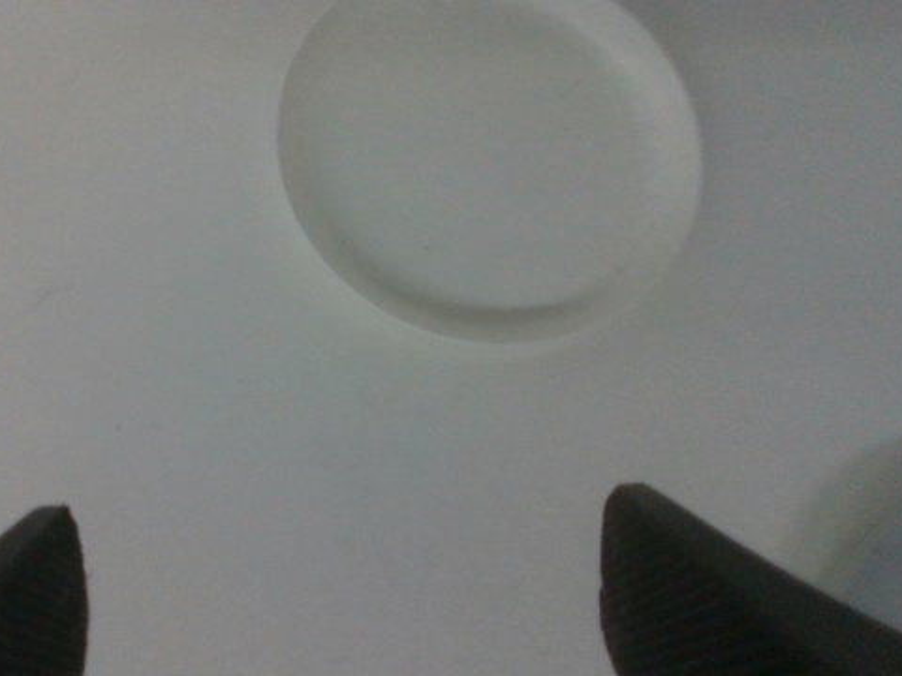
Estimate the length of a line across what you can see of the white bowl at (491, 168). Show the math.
True span: about 16.2 cm
Edges: (282, 170), (649, 170)
Apparent span = 649 - 282 = 367 px
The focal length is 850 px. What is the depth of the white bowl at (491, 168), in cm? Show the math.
Distance = focal length * true span / apparent span = 850 * 16.2 / 367 = 37.5 cm
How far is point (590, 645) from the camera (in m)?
0.329
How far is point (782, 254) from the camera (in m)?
0.376
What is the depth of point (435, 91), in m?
0.383
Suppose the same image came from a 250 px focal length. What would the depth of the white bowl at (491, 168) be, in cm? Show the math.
Distance = focal length * true span / apparent span = 250 * 16.2 / 367 = 11.0 cm
